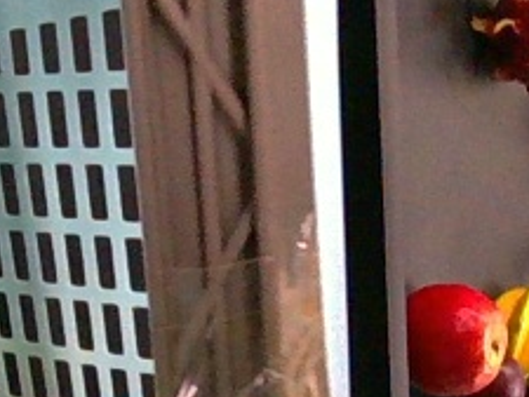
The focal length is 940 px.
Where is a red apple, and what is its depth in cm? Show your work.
Location: (457, 325)
Edge pixels: (457, 285), (457, 395)
Apparent span = 395 - 285 = 110 px
Real span: about 9.6 cm
Depth = focal length * real span / apparent span = 940 * 9.6 / 110 = 82.0 cm
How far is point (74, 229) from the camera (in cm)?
37.2
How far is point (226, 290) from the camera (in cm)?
8.8
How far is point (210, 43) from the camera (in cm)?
8.3
